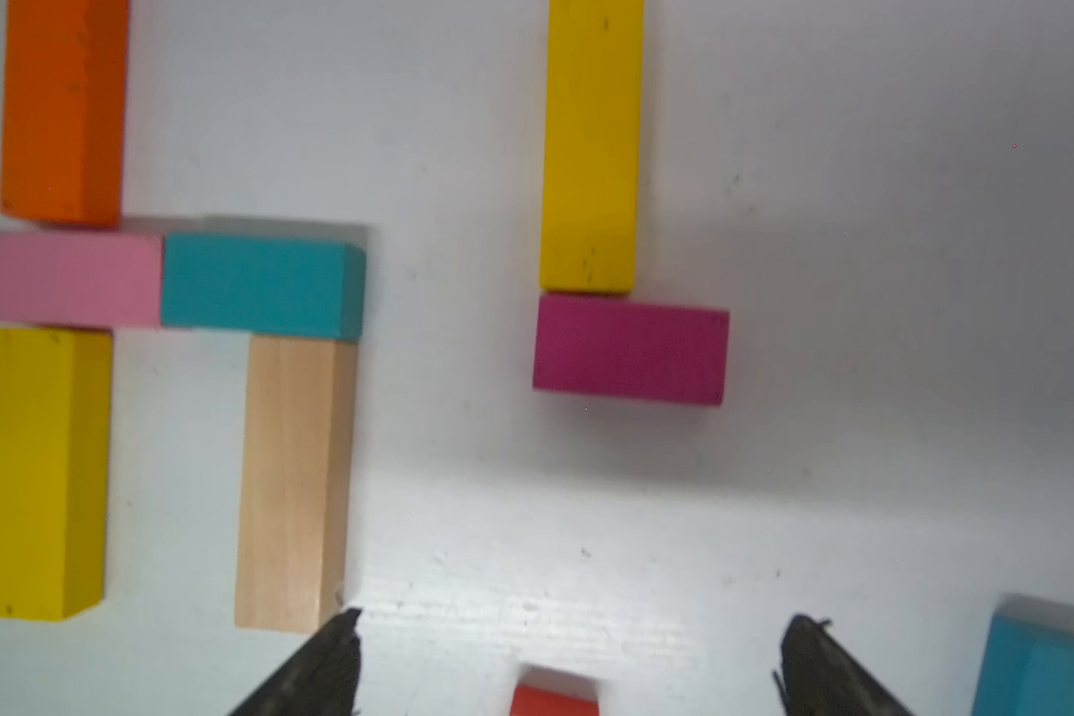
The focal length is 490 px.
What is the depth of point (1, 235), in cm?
16.0
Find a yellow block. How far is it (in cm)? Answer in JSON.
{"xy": [45, 365], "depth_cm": 16.3}
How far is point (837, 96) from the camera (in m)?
0.163
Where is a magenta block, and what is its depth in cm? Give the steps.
Position in the image: (613, 347)
Edges: (536, 339), (725, 358)
Size in the image = √((725 - 536)² + (358 - 339)²) = 190 px
Physical size ≈ 5.9 cm
Distance = focal length · physical size / size in the image = 490 · 5.9 / 190 = 15.2 cm
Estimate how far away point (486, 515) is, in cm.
16.8
